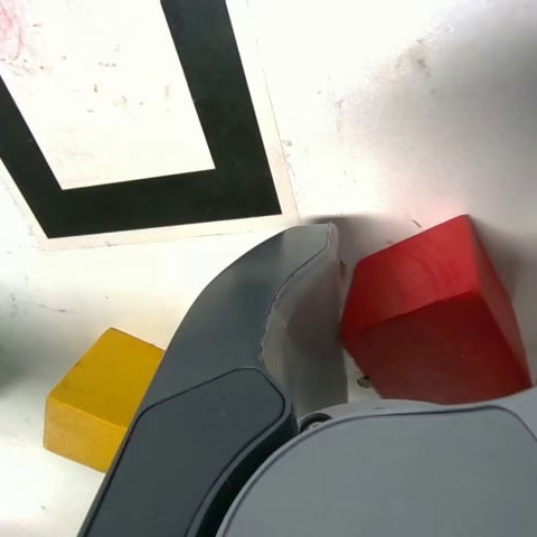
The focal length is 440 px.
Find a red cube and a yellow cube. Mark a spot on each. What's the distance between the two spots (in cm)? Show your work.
Red cube: pixel (436, 313), depth ~ 11.2 cm
Yellow cube: pixel (95, 397), depth ~ 16.5 cm
Gap in the image plane ~ 12.3 cm
Depth gap = 16.5 - 11.2 = 5.3 cm
Total distance = sqrt(gap in the image plane**2 + depth gap**2) = sqrt(12.3**2 + 5.3**2) = 13.4 cm
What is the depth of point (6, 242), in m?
0.175
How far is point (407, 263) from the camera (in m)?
0.129
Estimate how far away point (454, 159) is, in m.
0.126
